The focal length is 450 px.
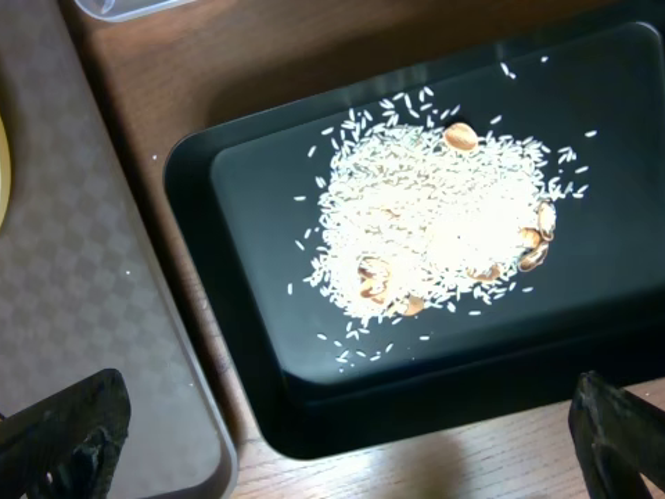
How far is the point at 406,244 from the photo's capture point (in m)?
0.253

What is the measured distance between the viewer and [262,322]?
27.3 centimetres

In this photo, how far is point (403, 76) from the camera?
8.17 inches

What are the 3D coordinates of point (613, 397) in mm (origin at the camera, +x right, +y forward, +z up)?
(52, 81, -27)

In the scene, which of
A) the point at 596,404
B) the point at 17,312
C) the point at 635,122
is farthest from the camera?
the point at 17,312

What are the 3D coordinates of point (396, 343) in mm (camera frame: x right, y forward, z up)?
(39, 271, -57)

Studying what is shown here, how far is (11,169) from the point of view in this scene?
0.258 m

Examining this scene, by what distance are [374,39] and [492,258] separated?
0.443 feet

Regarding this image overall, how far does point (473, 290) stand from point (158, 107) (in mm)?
204

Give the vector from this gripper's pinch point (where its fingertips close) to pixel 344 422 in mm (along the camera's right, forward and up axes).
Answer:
(5, 174, -69)

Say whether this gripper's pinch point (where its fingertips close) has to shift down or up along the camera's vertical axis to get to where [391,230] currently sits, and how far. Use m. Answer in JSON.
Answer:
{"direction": "up", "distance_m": 0.045}

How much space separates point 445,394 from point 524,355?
0.054 metres

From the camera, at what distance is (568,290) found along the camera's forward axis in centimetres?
25.7

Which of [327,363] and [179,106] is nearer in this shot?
[179,106]

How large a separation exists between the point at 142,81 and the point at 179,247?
93mm

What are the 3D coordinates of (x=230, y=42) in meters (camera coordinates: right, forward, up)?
(-0.053, 0.235, 0.108)

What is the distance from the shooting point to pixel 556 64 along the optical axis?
0.226 metres

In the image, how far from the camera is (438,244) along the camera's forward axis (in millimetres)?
253

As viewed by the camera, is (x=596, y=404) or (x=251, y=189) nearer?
(x=596, y=404)

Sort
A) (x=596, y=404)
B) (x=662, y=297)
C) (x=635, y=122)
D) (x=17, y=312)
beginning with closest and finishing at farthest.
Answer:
(x=596, y=404) → (x=635, y=122) → (x=662, y=297) → (x=17, y=312)

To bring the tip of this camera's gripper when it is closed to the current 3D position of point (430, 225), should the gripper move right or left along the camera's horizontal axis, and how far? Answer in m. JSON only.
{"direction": "right", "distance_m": 0.052}

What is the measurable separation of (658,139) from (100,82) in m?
0.302

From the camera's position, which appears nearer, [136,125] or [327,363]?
[136,125]

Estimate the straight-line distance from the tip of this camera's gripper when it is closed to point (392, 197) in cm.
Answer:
16.5

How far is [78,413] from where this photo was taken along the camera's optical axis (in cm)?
8.0

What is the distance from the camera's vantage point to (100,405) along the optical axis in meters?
0.087

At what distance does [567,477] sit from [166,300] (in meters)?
0.280
